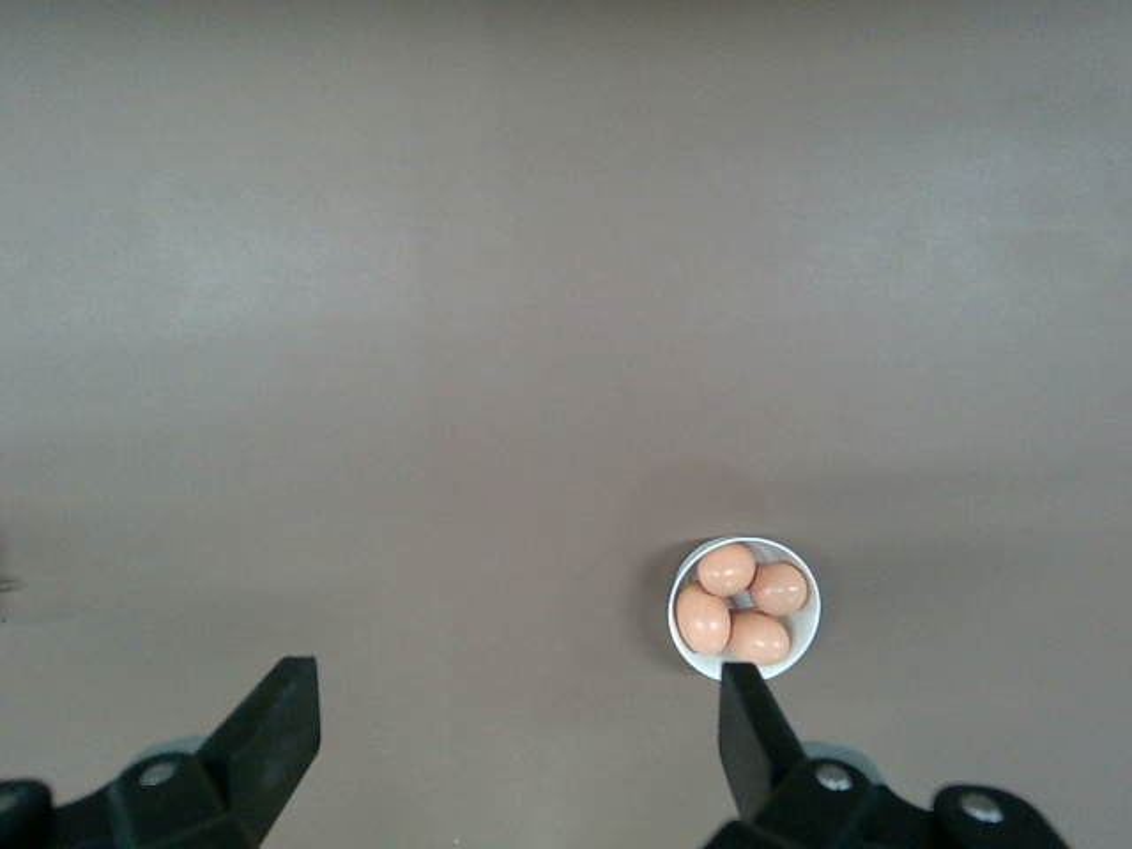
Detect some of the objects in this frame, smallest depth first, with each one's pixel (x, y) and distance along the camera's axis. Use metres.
1. brown egg: [756, 637]; 0.499 m
2. brown egg: [779, 588]; 0.519 m
3. brown egg: [727, 570]; 0.520 m
4. brown egg: [703, 618]; 0.526 m

